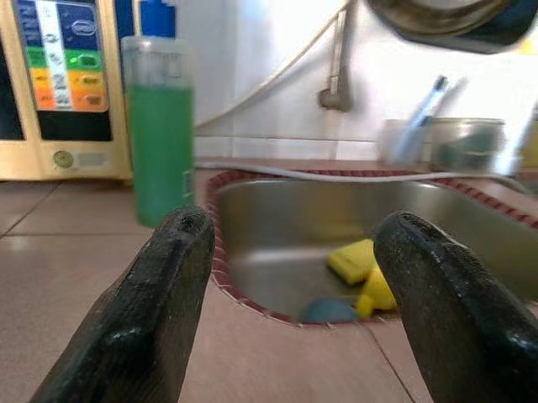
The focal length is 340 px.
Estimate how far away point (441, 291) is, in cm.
7.1
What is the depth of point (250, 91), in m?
0.553
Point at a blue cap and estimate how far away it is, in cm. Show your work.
Position in the image: (157, 20)
Edges: (140, 18), (175, 18)
Span in pixels = 175 - 140 = 35 px
Real span ≈ 2.8 cm
Depth = focal length · real span / span in pixels = 340 · 2.8 / 35 = 27.2 cm
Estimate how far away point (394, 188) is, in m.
0.574
